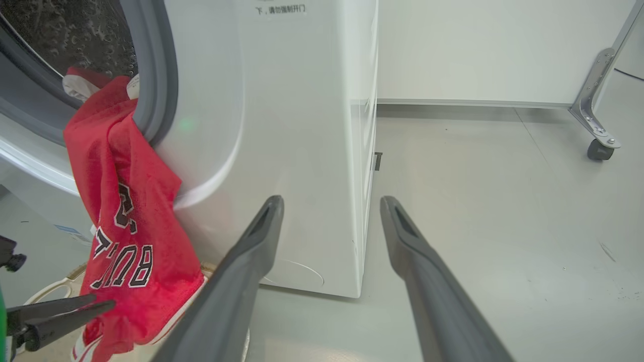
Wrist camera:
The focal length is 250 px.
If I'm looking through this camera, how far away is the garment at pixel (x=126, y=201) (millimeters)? 290 millimeters from the camera.
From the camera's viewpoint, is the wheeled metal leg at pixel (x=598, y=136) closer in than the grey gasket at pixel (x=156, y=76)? Nope.
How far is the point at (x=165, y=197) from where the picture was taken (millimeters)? 281 millimeters.
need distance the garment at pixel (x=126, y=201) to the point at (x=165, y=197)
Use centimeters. 5.5 centimeters
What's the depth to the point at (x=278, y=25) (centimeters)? It's about 14.8 centimeters away.
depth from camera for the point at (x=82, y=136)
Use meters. Approximately 0.266 meters.
